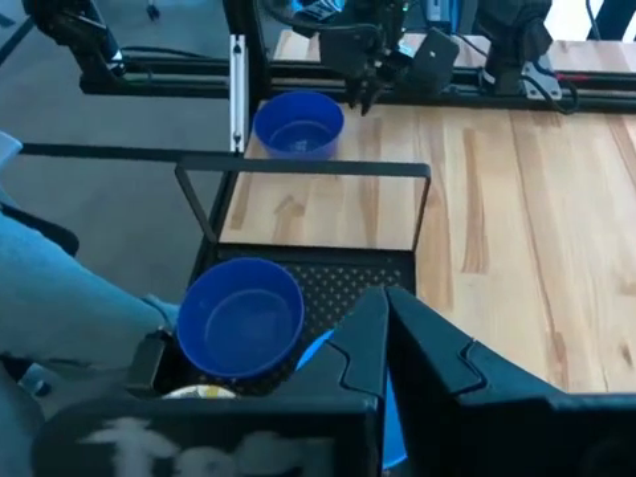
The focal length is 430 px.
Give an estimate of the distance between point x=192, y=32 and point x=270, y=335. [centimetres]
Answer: Somewhere around 217.1 cm.
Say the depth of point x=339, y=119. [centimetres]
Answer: It's about 57.8 cm away.
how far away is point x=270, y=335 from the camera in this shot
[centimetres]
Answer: Approximately 43.9 cm.
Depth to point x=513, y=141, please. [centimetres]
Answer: Roughly 58.4 cm.
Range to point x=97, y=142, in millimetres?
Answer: It's about 1846 mm away.
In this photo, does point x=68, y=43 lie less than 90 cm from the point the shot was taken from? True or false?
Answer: true
